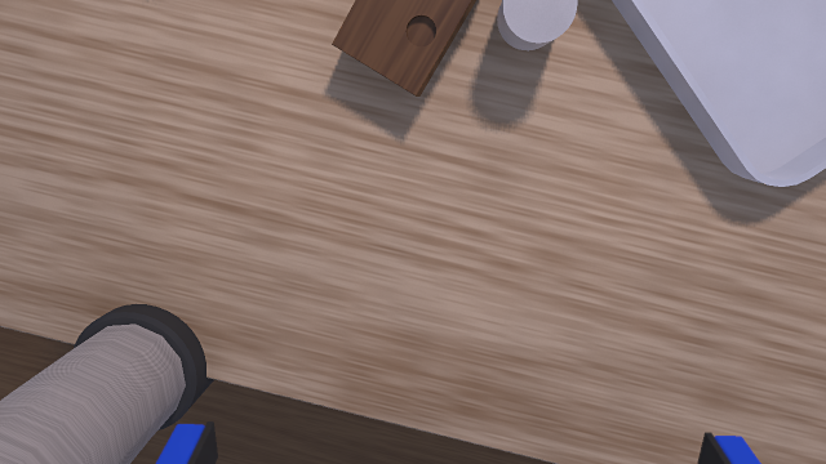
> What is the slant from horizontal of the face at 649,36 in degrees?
89
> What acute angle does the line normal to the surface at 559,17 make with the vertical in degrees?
0
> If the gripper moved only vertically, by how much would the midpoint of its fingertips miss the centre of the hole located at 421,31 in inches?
4.2
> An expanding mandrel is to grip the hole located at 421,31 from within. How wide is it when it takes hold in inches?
0.7
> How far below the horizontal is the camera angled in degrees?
77
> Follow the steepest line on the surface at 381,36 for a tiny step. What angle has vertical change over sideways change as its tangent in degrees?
0
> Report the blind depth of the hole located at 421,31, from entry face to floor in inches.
0.2
